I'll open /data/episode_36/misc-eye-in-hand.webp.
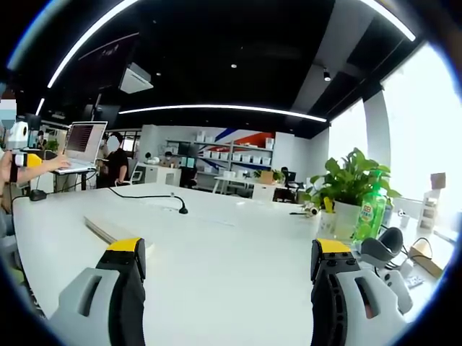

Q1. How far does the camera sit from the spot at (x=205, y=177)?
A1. approx. 18.0 feet

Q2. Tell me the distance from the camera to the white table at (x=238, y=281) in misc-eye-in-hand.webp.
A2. approx. 0.7 feet

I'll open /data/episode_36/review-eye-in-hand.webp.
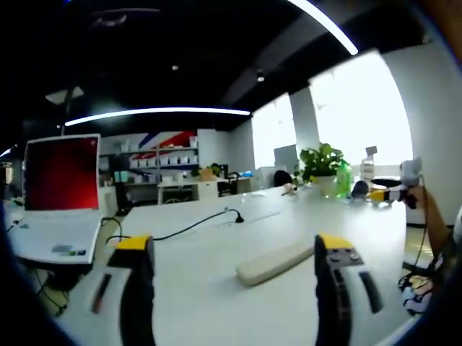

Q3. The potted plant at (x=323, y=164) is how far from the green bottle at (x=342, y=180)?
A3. approx. 0.6 feet

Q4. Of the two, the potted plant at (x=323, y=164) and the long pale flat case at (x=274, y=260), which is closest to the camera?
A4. the long pale flat case

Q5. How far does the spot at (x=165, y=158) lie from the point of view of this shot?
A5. approx. 15.2 feet

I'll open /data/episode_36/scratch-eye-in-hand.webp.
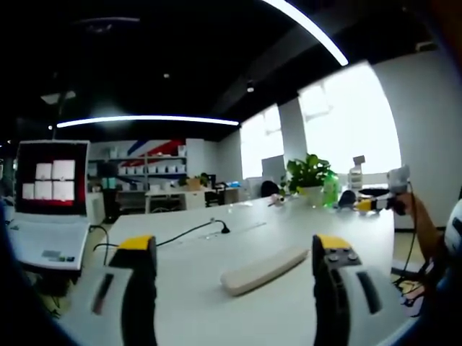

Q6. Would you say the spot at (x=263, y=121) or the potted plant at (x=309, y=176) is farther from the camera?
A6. the spot at (x=263, y=121)

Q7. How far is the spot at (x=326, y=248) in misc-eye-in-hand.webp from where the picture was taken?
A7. approx. 0.3 feet

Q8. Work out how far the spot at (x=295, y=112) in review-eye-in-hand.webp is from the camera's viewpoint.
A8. approx. 9.6 feet

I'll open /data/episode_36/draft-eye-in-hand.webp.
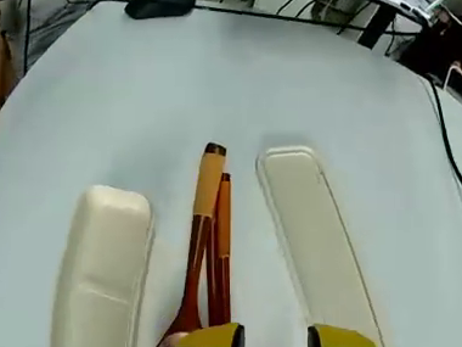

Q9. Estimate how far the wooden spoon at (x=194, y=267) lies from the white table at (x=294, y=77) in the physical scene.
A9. approx. 0.7 feet

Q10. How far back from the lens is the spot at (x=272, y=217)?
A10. approx. 0.6 feet

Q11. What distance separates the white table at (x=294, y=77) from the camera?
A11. approx. 0.9 feet

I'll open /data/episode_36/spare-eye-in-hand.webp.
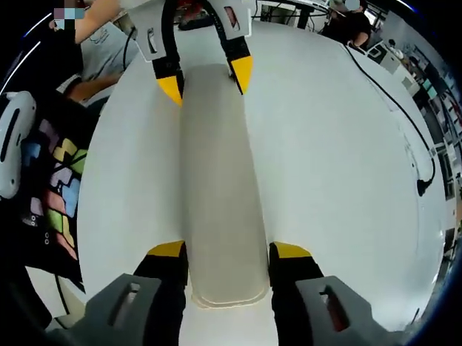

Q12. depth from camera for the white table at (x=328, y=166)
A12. approx. 0.5 feet

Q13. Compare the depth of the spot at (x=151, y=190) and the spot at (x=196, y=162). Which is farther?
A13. the spot at (x=151, y=190)

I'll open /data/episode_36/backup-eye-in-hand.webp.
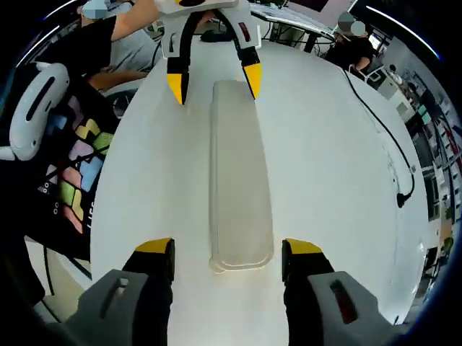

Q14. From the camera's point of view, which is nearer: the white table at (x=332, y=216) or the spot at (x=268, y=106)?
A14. the white table at (x=332, y=216)

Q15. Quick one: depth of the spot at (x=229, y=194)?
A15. approx. 0.5 feet

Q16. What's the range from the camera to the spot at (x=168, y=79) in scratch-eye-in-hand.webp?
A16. approx. 7.8 feet

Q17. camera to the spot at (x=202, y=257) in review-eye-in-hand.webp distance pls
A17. approx. 1.1 feet

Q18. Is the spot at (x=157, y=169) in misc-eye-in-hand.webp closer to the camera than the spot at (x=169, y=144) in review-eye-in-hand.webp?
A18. yes

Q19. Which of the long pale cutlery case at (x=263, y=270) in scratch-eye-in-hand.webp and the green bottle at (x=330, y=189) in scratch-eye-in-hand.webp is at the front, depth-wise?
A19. the long pale cutlery case

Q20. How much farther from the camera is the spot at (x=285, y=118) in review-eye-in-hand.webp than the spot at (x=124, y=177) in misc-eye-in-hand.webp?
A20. 5.2 feet

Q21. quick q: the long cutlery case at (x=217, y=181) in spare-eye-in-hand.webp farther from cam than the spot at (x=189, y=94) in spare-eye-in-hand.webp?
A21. no

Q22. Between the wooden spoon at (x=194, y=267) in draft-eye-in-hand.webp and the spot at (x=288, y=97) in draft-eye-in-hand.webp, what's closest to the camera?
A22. the wooden spoon at (x=194, y=267) in draft-eye-in-hand.webp

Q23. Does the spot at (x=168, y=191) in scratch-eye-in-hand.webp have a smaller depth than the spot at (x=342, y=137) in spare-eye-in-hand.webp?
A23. no

